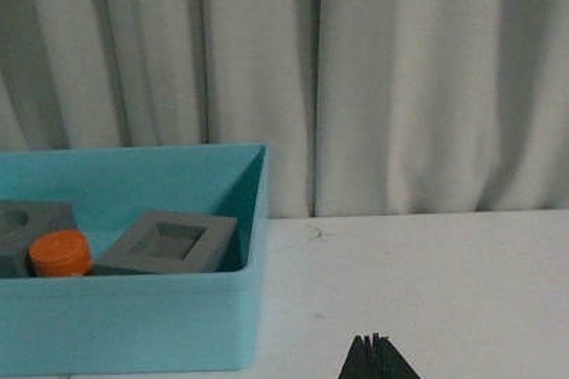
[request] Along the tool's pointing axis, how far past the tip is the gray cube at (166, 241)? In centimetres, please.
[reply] 33.7 centimetres
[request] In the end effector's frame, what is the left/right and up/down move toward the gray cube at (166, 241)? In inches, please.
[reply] Left by 5.0 inches, then down by 7.4 inches
